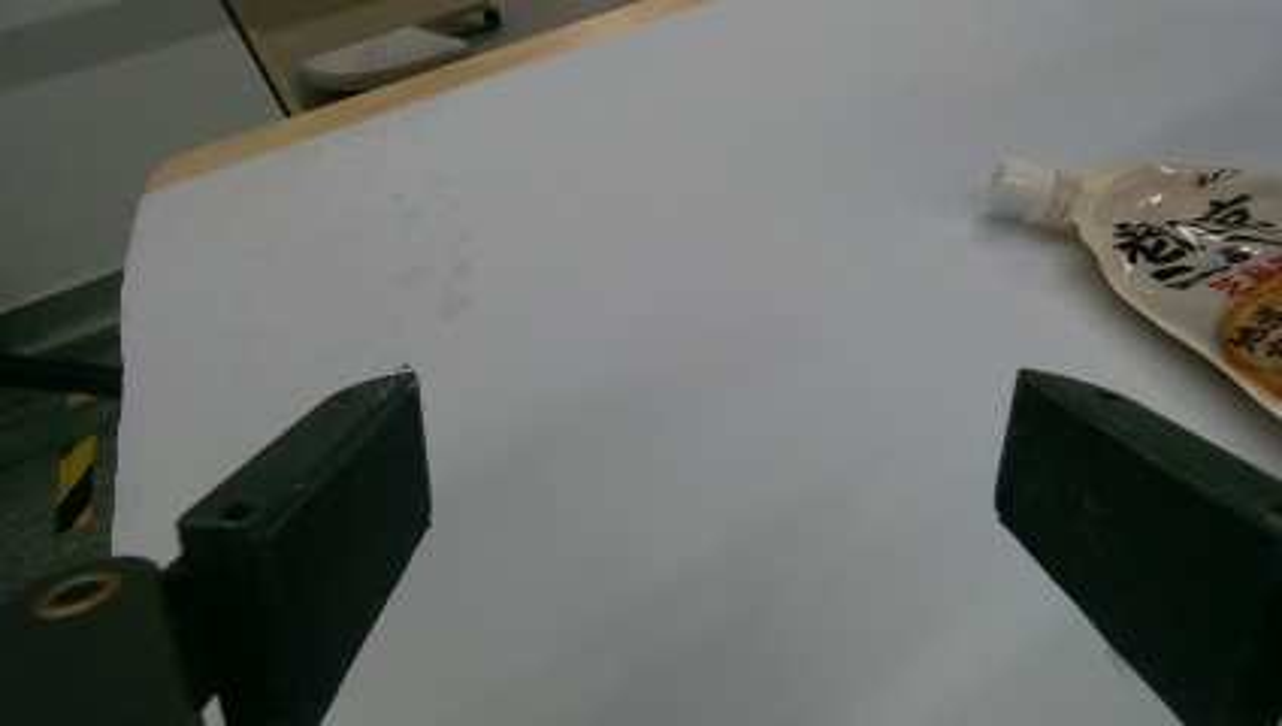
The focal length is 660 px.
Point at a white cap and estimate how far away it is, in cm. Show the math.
Location: (1020, 189)
Opposite edges: (993, 182), (1051, 197)
Apparent size = √((1051 − 993)² + (197 − 182)²) = 60 px
Actual size ≈ 2.0 cm
Depth = focal length × actual size / apparent size = 660 × 2.0 / 60 = 22.0 cm
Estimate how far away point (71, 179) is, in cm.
112.7
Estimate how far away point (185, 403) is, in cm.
23.2
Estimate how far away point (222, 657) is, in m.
0.062
